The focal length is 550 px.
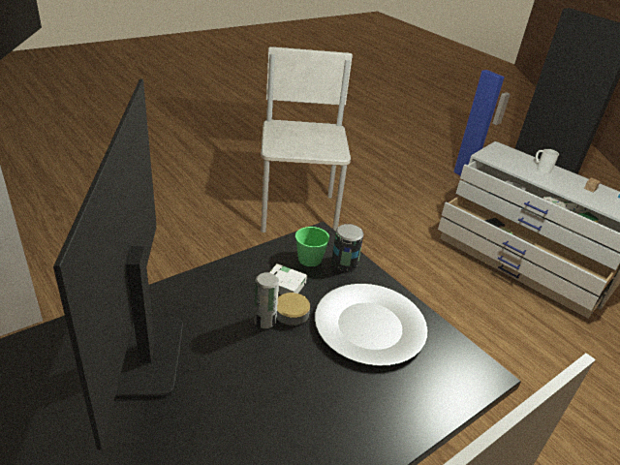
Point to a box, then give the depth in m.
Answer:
(289, 279), 1.390 m

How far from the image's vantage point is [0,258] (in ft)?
6.552

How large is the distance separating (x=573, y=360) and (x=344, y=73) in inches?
67.91

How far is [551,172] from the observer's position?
8.907 feet

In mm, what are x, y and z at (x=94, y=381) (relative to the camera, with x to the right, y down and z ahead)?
(-320, 221, 810)

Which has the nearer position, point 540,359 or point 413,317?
point 413,317

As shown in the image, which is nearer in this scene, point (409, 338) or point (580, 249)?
point (409, 338)

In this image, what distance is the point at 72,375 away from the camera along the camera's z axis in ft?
3.702

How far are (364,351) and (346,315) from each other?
121 millimetres

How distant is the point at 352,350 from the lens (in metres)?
1.239

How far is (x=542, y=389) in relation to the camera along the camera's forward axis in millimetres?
997

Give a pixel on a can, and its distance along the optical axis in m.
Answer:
(347, 247), 1.431 m

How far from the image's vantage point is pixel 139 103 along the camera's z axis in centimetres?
110.6

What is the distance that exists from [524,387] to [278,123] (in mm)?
1746

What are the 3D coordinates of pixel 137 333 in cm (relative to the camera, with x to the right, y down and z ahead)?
(-35.0, 20.5, 110.6)

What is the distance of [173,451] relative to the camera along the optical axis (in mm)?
1011

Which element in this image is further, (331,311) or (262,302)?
(331,311)

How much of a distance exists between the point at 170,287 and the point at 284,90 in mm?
1731

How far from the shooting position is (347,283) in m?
1.442
